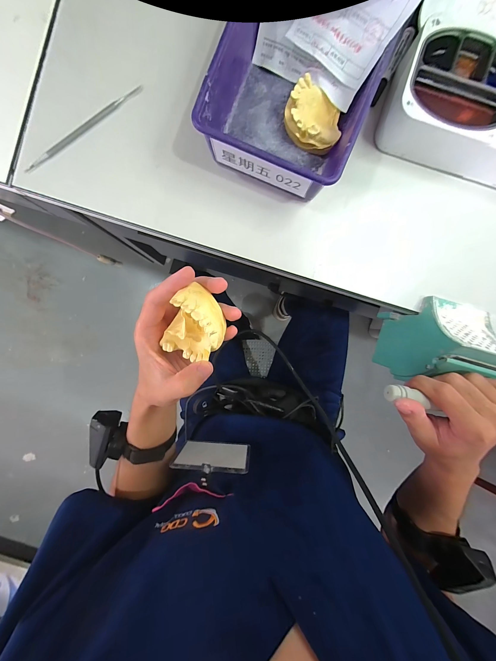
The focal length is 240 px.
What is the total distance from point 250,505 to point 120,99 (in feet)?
1.617

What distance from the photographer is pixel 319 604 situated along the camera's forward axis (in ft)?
0.576

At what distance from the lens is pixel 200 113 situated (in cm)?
23.1

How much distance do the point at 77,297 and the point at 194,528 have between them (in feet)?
3.953

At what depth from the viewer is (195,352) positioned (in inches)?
8.77

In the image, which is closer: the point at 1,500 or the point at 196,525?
the point at 196,525

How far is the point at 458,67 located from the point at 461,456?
0.420m

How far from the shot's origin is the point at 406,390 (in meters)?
0.235

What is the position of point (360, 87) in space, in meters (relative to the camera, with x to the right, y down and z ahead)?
(0.117, -0.254, 0.249)

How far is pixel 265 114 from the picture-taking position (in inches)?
11.36

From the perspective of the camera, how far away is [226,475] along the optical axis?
0.293 m

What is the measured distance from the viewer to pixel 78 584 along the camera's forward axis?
18.9cm

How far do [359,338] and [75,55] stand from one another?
0.726 meters

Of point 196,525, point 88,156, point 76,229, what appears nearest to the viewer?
point 196,525

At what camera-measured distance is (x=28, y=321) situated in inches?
44.36

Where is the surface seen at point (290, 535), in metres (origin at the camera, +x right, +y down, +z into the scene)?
(0.040, 0.192, 0.223)

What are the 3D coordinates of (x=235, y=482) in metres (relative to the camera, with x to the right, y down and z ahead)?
(-0.015, 0.179, 0.281)

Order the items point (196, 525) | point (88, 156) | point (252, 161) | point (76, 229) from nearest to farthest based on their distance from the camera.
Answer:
1. point (196, 525)
2. point (252, 161)
3. point (88, 156)
4. point (76, 229)

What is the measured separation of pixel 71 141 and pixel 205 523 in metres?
0.453

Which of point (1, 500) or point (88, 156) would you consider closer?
point (88, 156)

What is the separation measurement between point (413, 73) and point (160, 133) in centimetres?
28.1

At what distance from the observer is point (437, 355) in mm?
257
